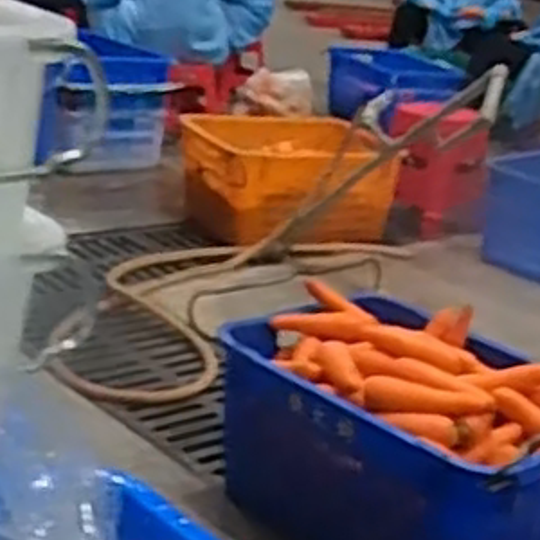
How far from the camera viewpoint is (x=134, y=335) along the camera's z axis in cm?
236.1

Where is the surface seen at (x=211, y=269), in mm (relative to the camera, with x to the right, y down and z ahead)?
(-137, 0, 2686)

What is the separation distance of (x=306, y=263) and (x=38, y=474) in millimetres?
2194

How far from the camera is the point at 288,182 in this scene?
9.253 ft

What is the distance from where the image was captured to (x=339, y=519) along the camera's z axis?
1630mm

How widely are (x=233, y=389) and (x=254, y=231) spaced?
3.955 ft

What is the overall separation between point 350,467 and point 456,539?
0.650 ft

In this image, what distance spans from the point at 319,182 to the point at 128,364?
31.88 inches

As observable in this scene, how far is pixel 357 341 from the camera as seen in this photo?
177.2 cm

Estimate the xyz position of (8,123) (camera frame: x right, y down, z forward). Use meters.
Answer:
(-0.169, -0.094, 0.752)

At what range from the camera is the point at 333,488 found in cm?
162.6

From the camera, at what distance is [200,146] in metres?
2.953

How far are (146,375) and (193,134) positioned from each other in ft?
3.099

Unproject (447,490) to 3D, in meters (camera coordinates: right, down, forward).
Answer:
(0.233, 0.289, 1.448)

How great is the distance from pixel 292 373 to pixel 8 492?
1004 millimetres

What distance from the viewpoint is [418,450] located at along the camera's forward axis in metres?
1.469

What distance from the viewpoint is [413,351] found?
173.1 centimetres

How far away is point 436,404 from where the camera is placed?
5.061ft
